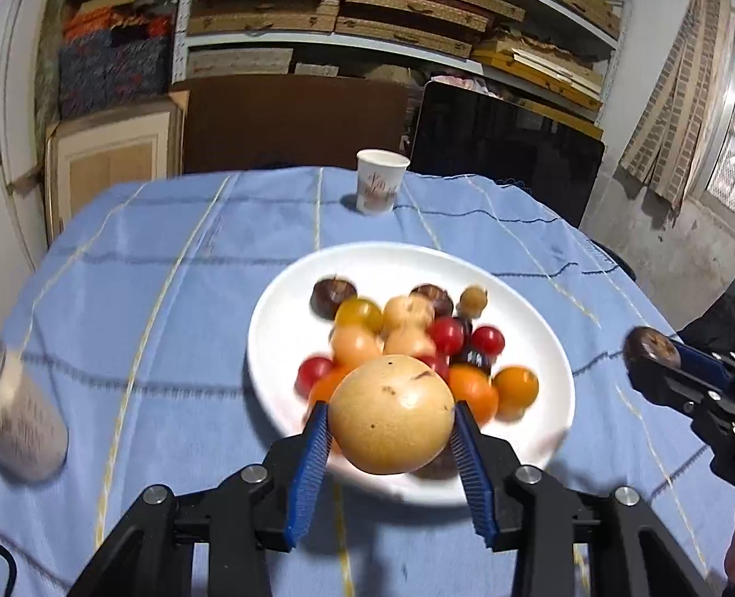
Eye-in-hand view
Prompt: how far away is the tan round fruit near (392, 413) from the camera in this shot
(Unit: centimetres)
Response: ~9.6cm

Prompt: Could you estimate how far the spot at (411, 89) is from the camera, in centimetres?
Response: ~113.1cm

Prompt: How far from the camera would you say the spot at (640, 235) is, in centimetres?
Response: ~122.9cm

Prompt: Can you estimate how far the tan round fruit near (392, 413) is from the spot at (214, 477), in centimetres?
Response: ~15.1cm

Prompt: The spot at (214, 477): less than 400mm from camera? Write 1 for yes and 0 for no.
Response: 1

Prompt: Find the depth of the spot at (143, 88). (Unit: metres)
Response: ~0.915m

